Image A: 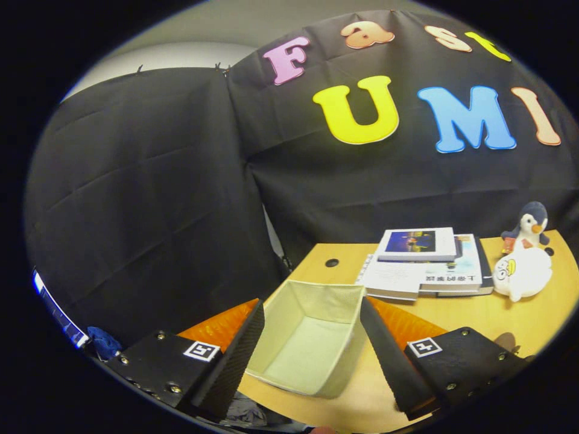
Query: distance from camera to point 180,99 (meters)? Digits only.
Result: 0.644
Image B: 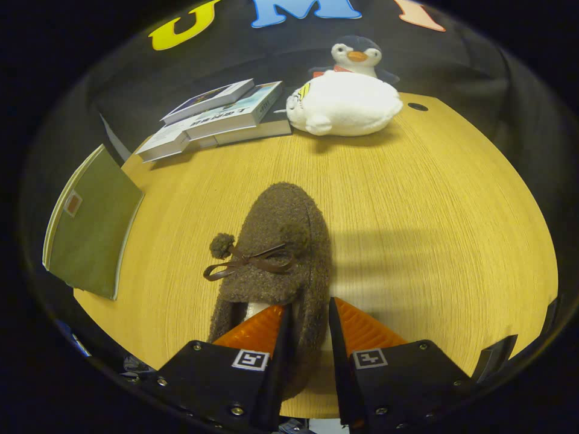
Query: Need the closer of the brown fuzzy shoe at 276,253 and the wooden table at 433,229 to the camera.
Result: brown fuzzy shoe
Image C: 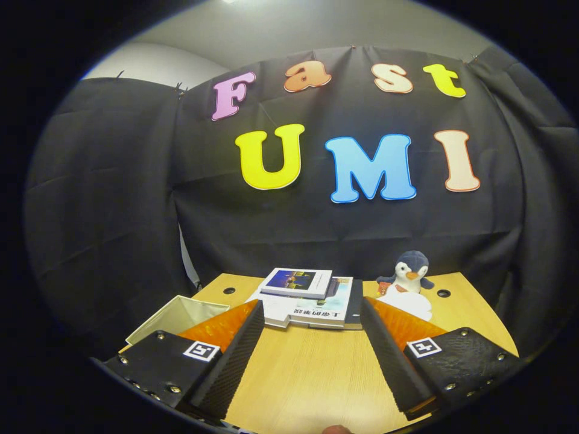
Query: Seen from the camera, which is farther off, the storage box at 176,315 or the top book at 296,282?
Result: top book
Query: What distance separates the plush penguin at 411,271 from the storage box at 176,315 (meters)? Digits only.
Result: 0.692
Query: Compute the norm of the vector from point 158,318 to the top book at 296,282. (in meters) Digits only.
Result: 0.471
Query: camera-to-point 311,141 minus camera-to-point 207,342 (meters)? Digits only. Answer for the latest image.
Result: 0.696
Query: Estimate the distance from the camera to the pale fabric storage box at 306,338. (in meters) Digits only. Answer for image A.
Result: 0.415
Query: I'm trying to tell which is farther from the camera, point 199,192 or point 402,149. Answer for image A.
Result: point 199,192
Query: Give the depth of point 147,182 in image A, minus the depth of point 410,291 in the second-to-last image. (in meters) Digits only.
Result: 0.450
